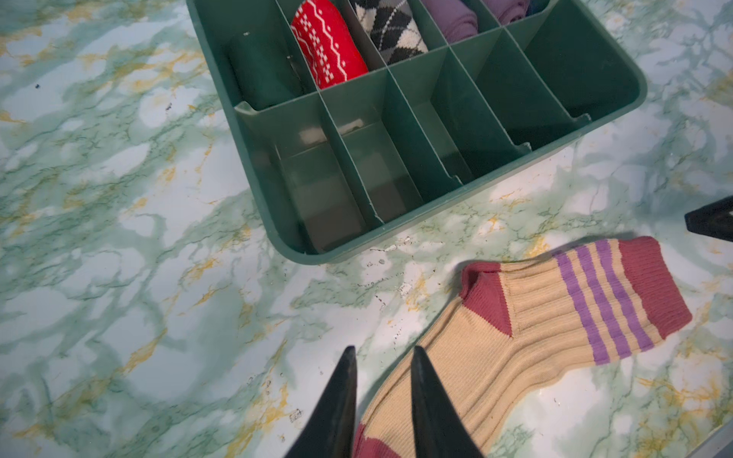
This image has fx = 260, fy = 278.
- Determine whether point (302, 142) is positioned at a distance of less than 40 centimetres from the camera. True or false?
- True
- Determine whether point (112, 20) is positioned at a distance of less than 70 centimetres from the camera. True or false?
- True
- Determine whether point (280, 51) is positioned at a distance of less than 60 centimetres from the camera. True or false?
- True
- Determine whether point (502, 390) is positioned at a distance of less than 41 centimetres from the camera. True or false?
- True
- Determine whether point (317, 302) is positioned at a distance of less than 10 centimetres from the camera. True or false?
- False
